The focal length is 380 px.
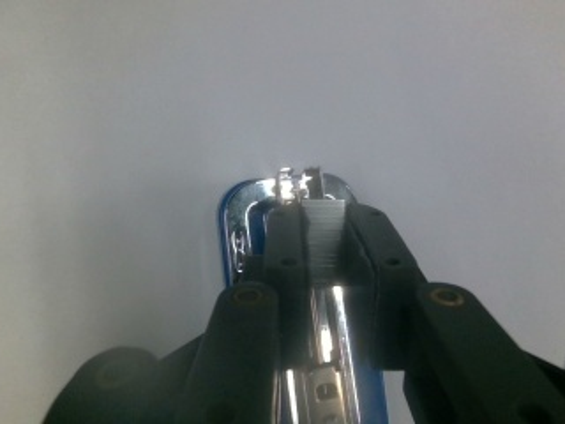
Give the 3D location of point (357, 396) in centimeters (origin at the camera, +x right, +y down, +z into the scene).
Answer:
(2.5, 6.1, 12.6)

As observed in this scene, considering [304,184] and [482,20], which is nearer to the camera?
[304,184]

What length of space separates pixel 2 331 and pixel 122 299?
44 millimetres

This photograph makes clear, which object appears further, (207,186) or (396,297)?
(207,186)

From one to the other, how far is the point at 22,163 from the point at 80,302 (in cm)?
6.2

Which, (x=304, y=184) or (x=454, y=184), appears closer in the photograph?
(x=304, y=184)

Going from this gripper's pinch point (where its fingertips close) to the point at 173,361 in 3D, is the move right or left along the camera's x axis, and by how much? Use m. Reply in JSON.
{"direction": "left", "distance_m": 0.029}

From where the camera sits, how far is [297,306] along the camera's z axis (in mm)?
75

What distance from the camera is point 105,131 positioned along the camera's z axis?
6.40 inches

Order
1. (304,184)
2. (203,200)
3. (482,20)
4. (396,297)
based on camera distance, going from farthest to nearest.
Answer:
(482,20), (203,200), (304,184), (396,297)

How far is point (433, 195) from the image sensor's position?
0.170m

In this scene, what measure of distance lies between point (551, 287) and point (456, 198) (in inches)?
2.24

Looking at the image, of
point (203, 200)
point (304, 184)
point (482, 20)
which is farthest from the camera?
point (482, 20)

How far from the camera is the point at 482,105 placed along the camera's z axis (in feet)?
0.597

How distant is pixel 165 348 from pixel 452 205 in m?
0.135

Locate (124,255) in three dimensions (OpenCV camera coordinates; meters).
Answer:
(-0.063, 0.017, 0.153)

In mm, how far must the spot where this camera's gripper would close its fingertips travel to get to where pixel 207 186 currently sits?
68

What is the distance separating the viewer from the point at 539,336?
0.530 ft

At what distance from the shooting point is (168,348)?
148 millimetres

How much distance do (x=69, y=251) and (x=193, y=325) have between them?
5.7 centimetres

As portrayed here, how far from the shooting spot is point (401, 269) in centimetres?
7.4

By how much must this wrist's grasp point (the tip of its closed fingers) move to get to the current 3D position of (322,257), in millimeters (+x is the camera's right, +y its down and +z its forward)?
(0, 3, -13)

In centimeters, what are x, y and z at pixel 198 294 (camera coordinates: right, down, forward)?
(-3.3, 3.3, 15.3)

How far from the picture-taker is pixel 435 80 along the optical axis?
0.598 feet

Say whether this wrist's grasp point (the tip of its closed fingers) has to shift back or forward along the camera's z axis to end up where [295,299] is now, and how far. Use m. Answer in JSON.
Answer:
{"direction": "back", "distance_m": 0.037}

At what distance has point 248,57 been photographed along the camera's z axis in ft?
0.577

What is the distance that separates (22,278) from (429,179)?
17.3 cm
